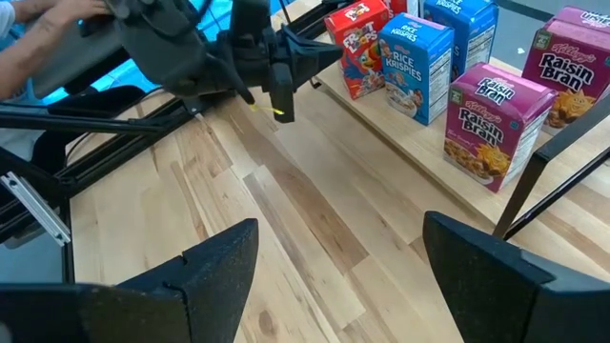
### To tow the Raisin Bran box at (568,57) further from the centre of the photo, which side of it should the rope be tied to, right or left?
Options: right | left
right

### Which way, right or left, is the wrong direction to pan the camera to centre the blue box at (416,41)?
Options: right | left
left

